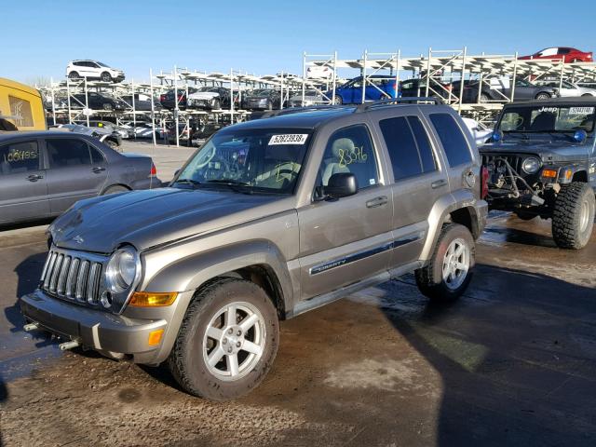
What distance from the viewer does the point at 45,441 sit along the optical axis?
3078 mm

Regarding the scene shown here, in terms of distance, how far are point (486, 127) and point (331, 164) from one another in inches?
874

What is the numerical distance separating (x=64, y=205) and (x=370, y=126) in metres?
5.59

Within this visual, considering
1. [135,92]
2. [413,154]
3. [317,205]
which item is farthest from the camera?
[135,92]

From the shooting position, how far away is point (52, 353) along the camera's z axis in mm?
4297

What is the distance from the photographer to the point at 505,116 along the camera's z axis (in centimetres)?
895

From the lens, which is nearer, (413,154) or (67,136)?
(413,154)

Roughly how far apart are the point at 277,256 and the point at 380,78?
22813 mm

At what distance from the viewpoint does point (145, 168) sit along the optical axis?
30.2ft

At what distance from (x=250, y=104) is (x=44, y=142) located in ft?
69.8

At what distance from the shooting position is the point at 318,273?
12.9 feet

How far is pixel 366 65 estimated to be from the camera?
23.8 m

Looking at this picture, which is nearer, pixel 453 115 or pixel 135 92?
pixel 453 115

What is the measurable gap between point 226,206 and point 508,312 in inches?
118

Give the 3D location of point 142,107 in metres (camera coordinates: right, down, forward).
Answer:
(-11.36, -8.45, 40.12)

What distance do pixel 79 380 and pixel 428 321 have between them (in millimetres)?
2898

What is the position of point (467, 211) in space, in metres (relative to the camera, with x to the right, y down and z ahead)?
(1.72, -0.12, 5.59)

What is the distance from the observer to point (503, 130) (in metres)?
8.91

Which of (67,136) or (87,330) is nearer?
(87,330)

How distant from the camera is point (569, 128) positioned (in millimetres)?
8234

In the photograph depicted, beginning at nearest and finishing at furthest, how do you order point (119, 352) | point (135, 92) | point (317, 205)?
point (119, 352)
point (317, 205)
point (135, 92)

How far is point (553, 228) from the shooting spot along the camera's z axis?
7422mm

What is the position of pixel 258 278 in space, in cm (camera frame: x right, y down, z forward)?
(-27, 38, 380)
